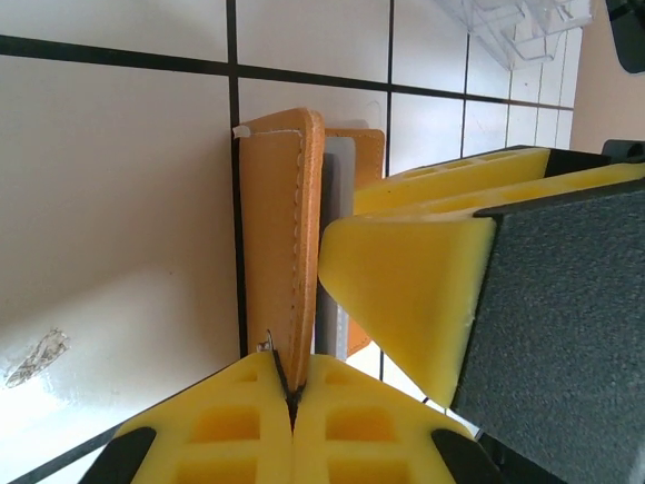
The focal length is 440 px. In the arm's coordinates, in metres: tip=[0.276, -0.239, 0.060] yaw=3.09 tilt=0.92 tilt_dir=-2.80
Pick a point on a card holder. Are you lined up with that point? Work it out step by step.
Card holder: at (280, 228)
Where the gripper would land if it went straight down: (154, 320)
Offset right in the image ≈ 0.001 m
Offset up in the image ≈ 0.032 m
Image right, in the arm's axes = (cos(yaw), sin(yaw)) = (cos(3.09), sin(3.09)) = (-0.999, 0.052)
Image up, in the arm's axes = (-sin(yaw), cos(yaw)) = (-0.052, -0.999)
Move = offset right * image right + offset up * image up = 0.001 * (-0.999, 0.052) + 0.032 * (-0.052, -0.999) = (-0.003, -0.032) m
Target = tip + move = (0.276, -0.239) + (-0.003, -0.032) = (0.273, -0.271) m
Length of the move = sqrt((-0.003)^2 + (-0.032)^2) = 0.032 m
Lined up (within 0.02 m)? 0.032 >= 0.02, so no
